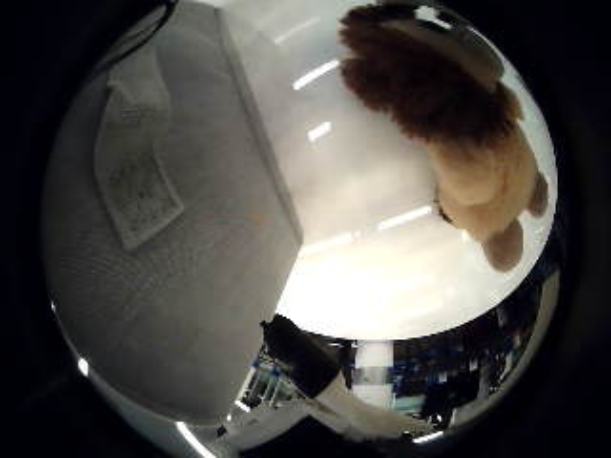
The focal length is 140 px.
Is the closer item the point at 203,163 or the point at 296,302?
the point at 203,163

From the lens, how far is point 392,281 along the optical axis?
0.469ft

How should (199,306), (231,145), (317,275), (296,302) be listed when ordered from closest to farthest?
(199,306) → (231,145) → (317,275) → (296,302)

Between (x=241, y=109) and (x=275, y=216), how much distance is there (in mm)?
80

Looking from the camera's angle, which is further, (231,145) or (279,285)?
(279,285)

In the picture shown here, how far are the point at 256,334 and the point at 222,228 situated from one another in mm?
62

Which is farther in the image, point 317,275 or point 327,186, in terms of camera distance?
point 317,275

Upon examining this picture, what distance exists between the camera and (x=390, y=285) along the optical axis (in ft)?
0.482

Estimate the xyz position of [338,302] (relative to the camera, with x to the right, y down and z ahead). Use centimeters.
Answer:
(5.2, 11.1, 19.1)

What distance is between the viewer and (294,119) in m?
0.088

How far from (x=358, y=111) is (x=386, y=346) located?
42.2 cm

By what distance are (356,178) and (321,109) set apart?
0.055m

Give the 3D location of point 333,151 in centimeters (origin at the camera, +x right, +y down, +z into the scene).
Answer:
(2.1, -5.3, 9.4)

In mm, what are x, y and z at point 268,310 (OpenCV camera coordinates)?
(-22, 53, 81)

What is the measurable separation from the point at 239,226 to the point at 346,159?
0.083 m

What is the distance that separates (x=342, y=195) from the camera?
11.0 centimetres

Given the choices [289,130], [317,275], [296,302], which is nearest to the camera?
[289,130]

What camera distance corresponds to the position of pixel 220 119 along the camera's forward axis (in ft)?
0.197

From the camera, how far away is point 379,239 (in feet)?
0.397

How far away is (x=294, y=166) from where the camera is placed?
0.355ft

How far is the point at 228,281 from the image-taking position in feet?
0.197

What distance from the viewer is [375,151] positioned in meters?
0.086

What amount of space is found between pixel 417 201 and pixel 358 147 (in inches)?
2.44
